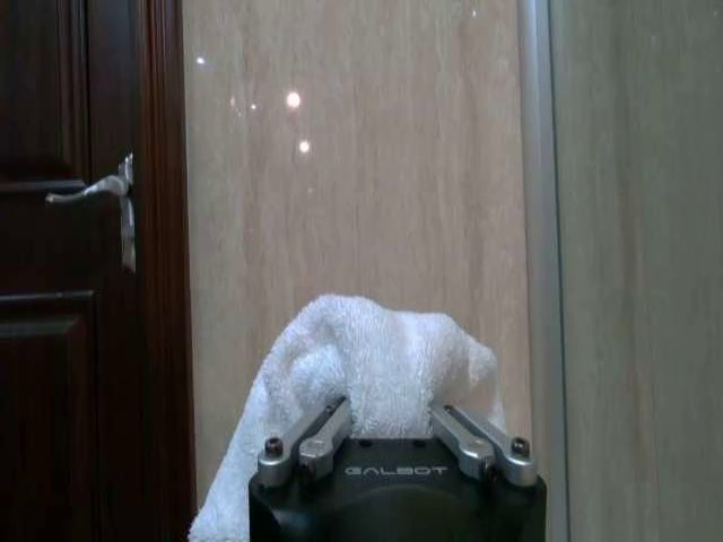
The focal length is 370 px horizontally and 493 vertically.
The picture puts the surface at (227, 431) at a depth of 19.0 inches.
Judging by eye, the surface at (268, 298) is 18.6 inches from the camera.
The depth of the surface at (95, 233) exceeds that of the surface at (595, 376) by 3.9 inches.
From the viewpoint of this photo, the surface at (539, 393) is 19.0 inches away.
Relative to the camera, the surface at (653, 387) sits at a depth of 16.6 inches.
